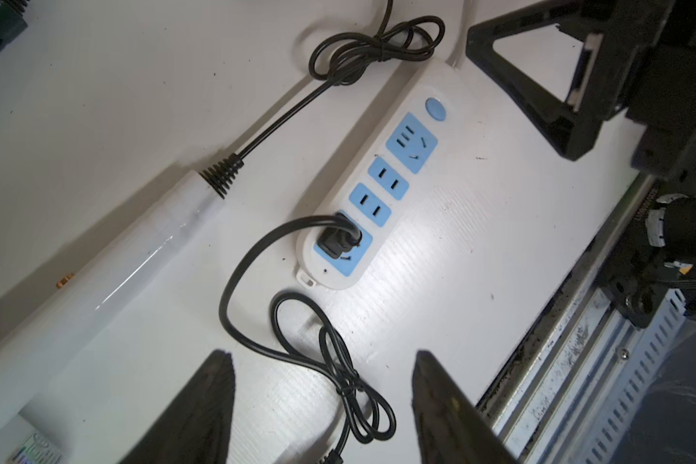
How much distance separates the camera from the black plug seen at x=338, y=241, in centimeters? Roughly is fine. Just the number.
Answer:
22
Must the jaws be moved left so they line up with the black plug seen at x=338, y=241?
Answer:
No
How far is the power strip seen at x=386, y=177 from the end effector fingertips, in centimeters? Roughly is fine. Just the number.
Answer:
16
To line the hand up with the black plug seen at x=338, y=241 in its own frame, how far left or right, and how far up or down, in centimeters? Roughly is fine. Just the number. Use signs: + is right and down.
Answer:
[1, 4]
